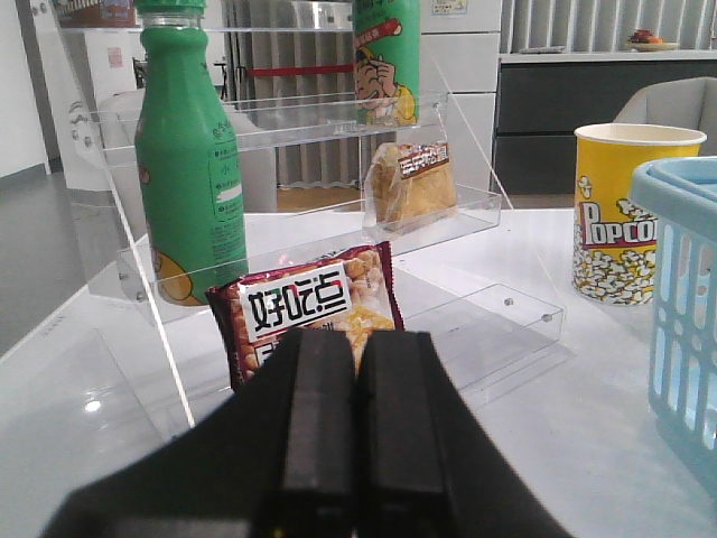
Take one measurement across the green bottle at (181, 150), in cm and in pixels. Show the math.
Real size ≈ 6.5 cm
Opposite edges: (135, 156), (237, 144)
Size in the image = √((237 - 135)² + (156 - 144)²) = 103 px
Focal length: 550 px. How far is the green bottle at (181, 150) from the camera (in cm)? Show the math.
Depth = focal length · real size / size in the image = 550 · 6.5 / 103 = 34.7 cm
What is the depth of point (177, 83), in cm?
34.6
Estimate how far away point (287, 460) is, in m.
0.07
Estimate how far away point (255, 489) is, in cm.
6.6
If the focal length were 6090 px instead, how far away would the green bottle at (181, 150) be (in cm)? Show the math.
Depth = focal length · real size / size in the image = 6090 · 6.5 / 103 = 384.3 cm
